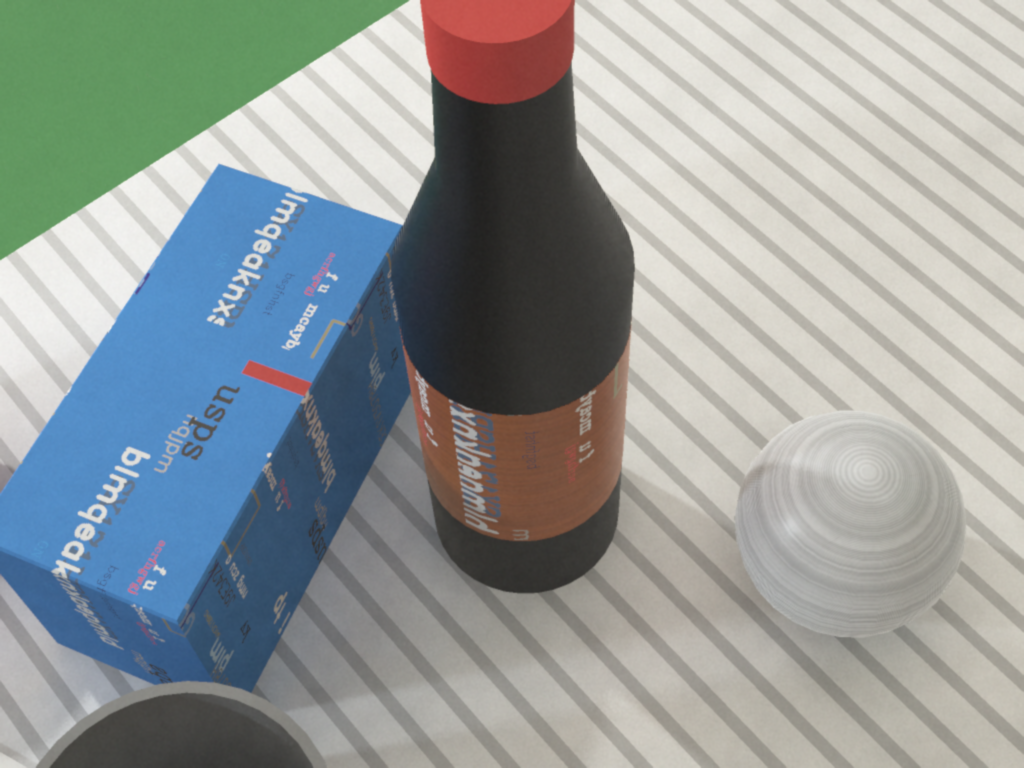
distance from camera to the ball at (850, 523):
16 inches
Euclidean distance the bottle at (514, 303) to the ball at (850, 523):
5 inches
the box at (213, 438) observed depth:
16 inches
Euclidean the surface at (607, 279)–the surface at (525, 307):
1 inch
the bottle at (514, 303) distance to camera:
13 inches
